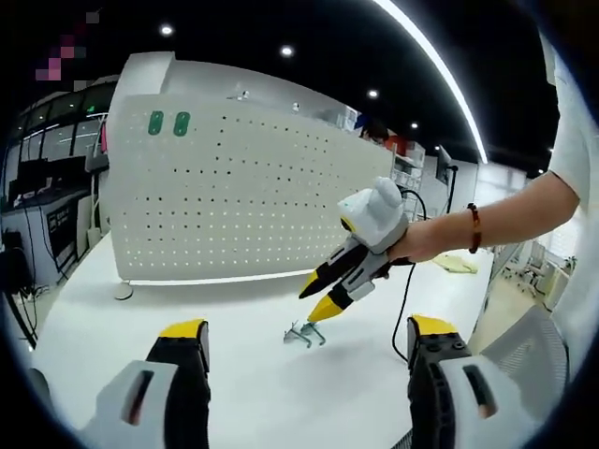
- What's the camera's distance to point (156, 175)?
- 265 mm
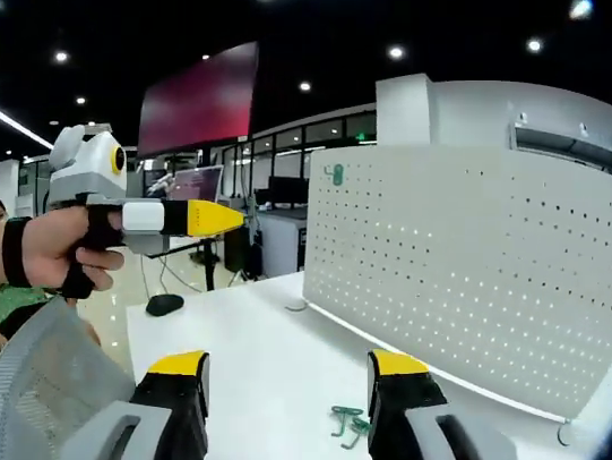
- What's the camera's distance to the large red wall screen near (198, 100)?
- 660 mm
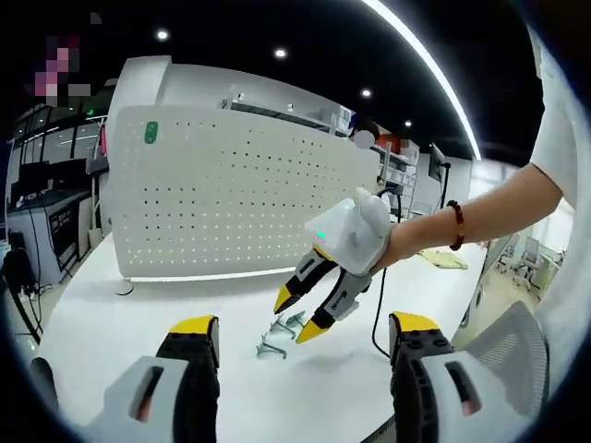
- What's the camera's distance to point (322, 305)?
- 222 mm
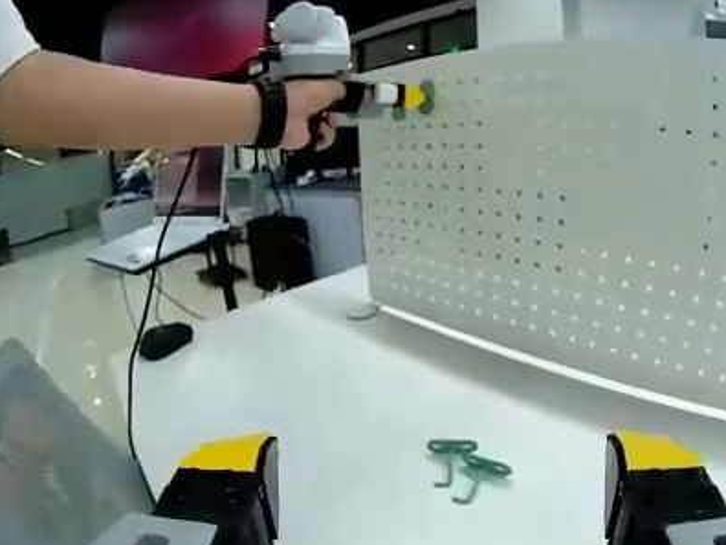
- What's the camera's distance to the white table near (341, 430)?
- 365 mm
